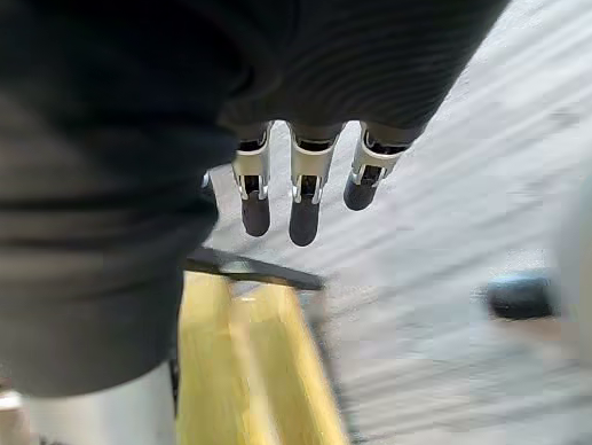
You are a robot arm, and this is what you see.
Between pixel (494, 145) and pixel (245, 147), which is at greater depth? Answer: Pixel (494, 145).
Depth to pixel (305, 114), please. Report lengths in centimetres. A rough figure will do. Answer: 7 centimetres.
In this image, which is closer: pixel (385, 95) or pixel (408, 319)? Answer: Pixel (385, 95).
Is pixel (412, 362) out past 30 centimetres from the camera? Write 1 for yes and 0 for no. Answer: 1
